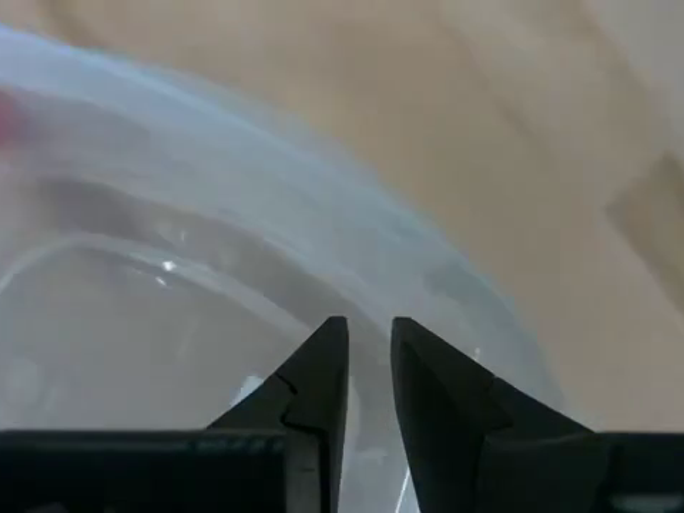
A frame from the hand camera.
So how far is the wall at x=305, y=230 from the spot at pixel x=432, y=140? Around 4.5 centimeters, point to point.
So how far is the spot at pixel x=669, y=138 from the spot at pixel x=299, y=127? Around 11.4 centimeters, point to point.
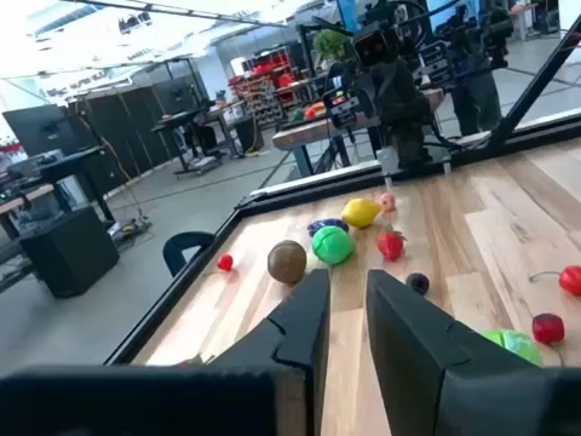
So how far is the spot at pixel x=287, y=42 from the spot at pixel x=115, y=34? Around 214.4 centimeters, point to point.
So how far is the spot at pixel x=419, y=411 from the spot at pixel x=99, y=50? Around 593.4 centimeters, point to point.
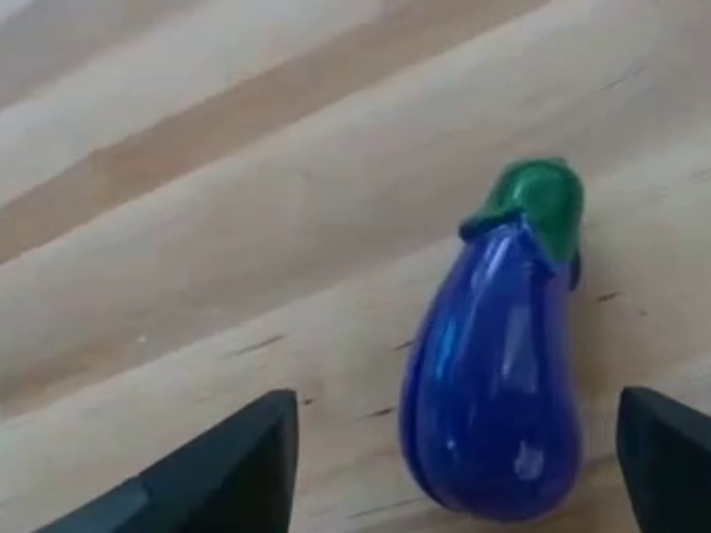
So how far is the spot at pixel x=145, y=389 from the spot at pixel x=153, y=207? Around 4.9 centimeters, point to point.
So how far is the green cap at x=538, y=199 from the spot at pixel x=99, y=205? Around 12.4 centimeters, point to point.
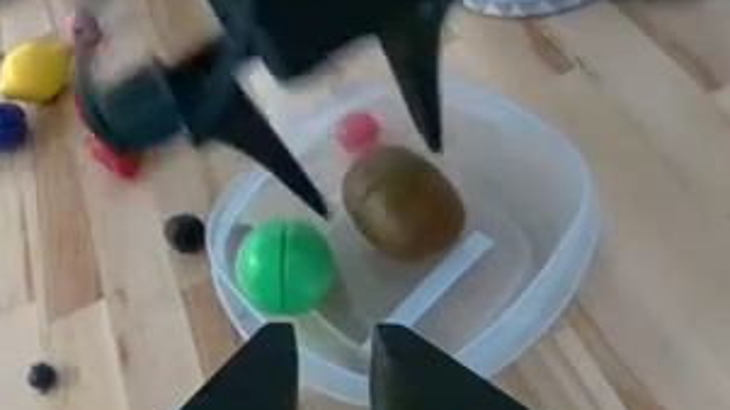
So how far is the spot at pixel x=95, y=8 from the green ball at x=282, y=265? Around 36.2 centimeters, point to point.
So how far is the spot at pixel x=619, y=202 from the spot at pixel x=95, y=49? Around 39.5 centimeters, point to point.
